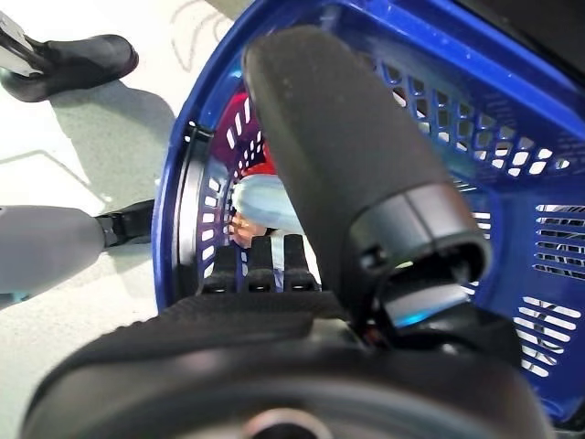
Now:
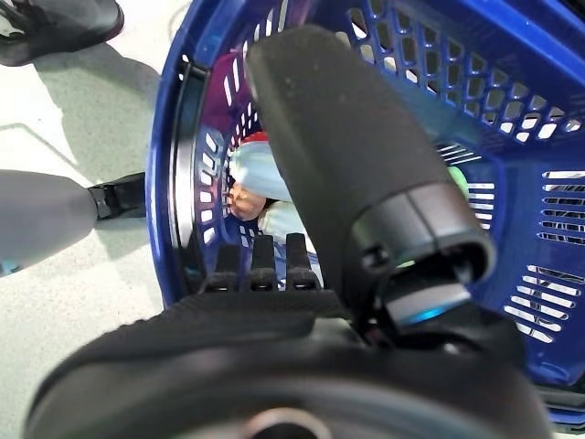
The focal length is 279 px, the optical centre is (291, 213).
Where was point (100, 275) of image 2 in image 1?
[105, 299]
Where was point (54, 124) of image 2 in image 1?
[70, 154]
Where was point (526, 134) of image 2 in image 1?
[518, 170]
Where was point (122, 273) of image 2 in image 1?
[126, 298]
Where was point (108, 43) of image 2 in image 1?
[121, 80]
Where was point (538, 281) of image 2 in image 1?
[535, 313]
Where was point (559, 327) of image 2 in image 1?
[555, 361]
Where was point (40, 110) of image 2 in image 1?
[55, 142]
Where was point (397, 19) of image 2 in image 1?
[387, 72]
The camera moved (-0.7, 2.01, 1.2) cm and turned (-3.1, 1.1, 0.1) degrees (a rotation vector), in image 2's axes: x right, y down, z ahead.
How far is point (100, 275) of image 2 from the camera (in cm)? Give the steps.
Same point in image 1: (105, 299)
Lens distortion: small
With the camera's turn undone = (105, 299) rotated by (3.1, -1.1, -0.1) degrees = (100, 284)
Parallax in y = 284 − 275 = 9 px, too small to triangulate
Depth by eye ≈ 50.9 cm
